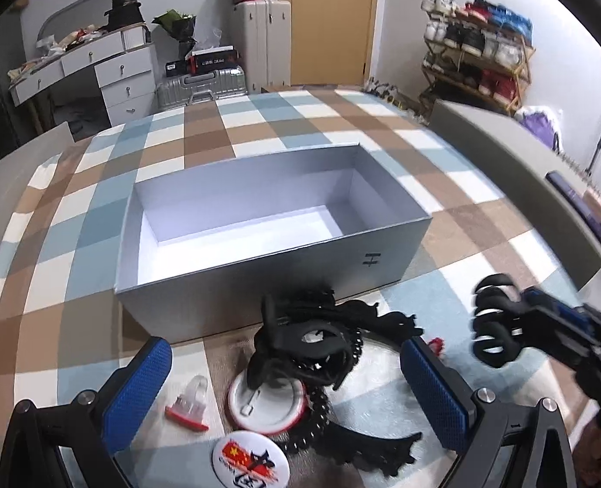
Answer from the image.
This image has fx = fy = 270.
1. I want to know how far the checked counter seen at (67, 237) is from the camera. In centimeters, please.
The camera is 21.1 centimeters from the checked counter seen at (67, 237).
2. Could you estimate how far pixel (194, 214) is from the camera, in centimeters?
Close to 20.2 centimeters.
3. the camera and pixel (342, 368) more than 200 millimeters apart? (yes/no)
No.
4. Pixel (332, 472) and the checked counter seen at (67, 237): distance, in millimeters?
It comes to 322 millimeters.
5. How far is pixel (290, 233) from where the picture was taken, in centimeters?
Roughly 22.1 centimeters from the viewpoint.
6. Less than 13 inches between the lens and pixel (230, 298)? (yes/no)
Yes.
